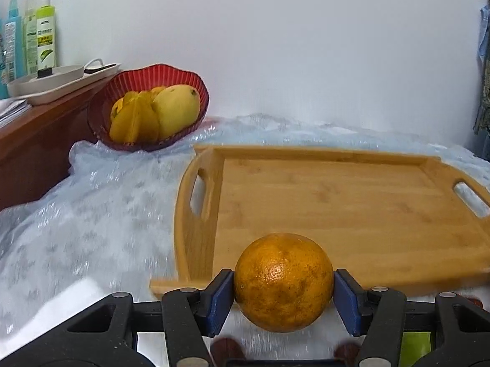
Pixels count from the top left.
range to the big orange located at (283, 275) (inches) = 5.1
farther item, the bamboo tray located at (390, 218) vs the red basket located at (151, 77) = red basket
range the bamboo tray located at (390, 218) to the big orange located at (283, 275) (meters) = 0.236
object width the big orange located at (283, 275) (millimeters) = 45
